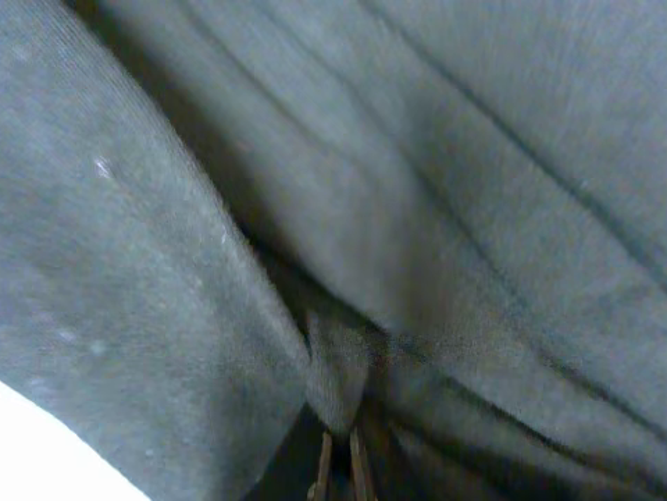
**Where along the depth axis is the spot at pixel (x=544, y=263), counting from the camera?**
10.4 centimetres.

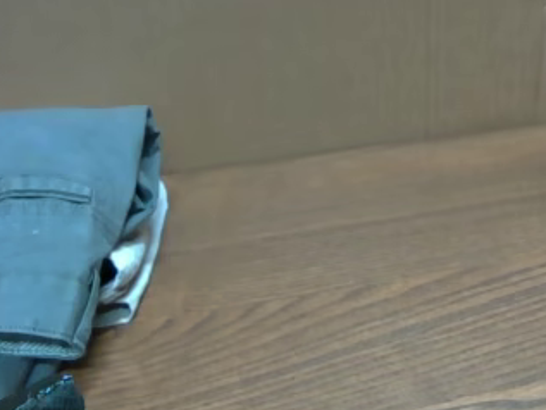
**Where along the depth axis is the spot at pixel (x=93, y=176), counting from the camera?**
40.8 centimetres.

